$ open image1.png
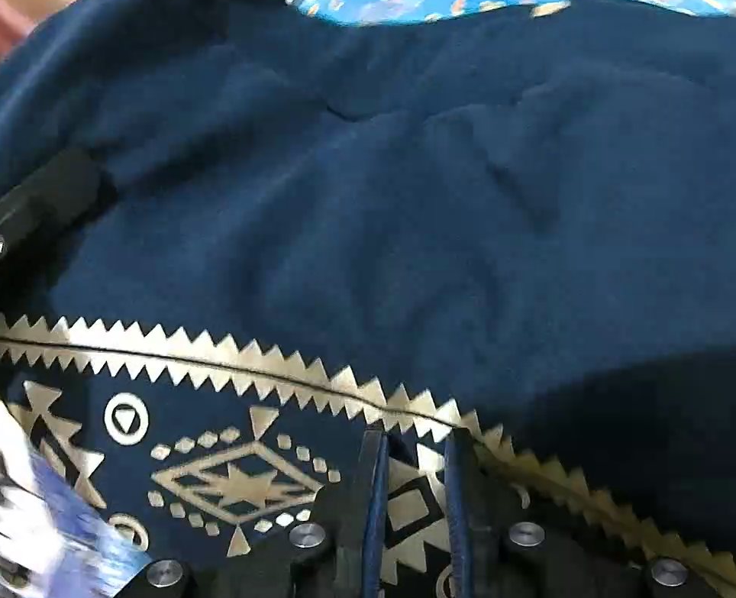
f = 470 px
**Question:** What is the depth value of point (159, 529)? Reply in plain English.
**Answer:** About 11.9 centimeters from the camera.

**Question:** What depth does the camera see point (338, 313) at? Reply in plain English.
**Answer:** Close to 14.0 centimeters.

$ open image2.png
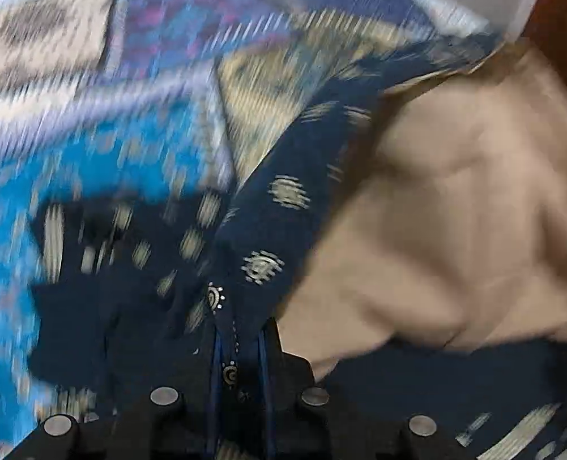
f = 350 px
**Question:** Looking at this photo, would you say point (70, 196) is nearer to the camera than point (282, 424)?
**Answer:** No.

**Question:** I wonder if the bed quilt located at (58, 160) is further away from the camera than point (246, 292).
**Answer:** Yes.

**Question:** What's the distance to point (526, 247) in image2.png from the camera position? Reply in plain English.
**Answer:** Depth: 14.5 centimeters.

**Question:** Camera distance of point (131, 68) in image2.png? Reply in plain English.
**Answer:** That's 27.9 centimeters.

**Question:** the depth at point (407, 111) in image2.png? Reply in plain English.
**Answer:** Approximately 14.2 centimeters.

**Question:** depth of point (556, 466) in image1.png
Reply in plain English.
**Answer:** Close to 10.8 centimeters.

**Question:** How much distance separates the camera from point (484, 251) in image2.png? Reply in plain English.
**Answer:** I'd say 13.9 centimeters.

